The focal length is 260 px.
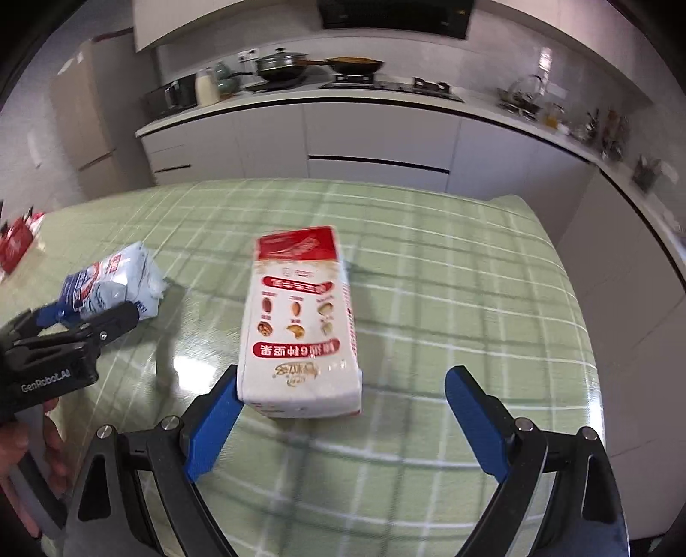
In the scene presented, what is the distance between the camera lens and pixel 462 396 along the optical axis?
89mm

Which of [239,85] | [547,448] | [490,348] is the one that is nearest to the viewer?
[547,448]

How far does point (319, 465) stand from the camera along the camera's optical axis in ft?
0.343

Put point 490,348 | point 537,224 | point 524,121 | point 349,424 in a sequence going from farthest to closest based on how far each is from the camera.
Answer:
point 524,121 → point 537,224 → point 490,348 → point 349,424

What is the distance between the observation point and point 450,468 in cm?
10.0

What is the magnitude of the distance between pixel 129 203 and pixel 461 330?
1.430 feet

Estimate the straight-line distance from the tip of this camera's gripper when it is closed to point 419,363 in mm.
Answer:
40

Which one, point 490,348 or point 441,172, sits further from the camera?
point 441,172

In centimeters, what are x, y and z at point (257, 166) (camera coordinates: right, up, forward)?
(-51.6, 75.9, 135.1)

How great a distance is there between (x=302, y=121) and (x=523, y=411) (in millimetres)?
1392

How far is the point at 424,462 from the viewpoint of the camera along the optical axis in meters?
0.103

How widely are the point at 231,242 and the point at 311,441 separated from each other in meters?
0.163

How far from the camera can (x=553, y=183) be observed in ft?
3.270

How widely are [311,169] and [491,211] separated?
1302 mm

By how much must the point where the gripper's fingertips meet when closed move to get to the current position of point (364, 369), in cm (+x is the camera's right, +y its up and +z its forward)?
(0.9, -0.2, 0.6)

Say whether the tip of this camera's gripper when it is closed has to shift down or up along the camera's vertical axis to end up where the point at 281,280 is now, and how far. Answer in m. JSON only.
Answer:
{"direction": "up", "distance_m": 0.044}

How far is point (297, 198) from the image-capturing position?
0.769 feet

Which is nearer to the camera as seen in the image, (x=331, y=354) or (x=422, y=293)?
(x=331, y=354)

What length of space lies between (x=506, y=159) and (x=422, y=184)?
0.489 m

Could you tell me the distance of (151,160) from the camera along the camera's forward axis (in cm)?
134.7

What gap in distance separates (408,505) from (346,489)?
3.0cm

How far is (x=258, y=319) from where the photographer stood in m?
0.113

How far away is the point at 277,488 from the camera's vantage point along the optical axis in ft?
0.315

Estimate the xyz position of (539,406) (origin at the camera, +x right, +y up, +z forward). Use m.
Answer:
(0.114, -0.065, 0.113)

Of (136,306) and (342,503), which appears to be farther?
(136,306)

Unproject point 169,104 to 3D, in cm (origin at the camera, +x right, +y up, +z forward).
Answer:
(-117.7, 128.0, 110.6)

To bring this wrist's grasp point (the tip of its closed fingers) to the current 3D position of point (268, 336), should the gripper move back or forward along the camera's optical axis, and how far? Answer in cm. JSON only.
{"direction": "back", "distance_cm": 2.1}
